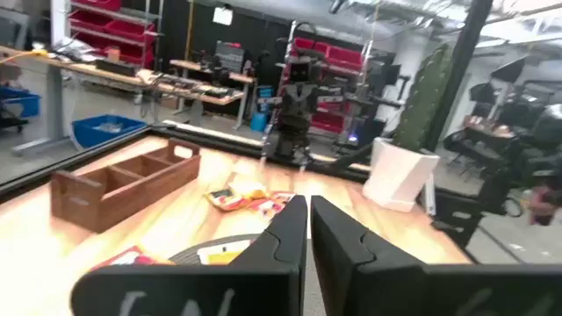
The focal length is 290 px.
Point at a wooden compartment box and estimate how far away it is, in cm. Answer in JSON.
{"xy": [98, 197], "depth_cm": 34.6}
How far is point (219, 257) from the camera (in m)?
0.361
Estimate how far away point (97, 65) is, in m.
2.091
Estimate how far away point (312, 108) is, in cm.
59.8
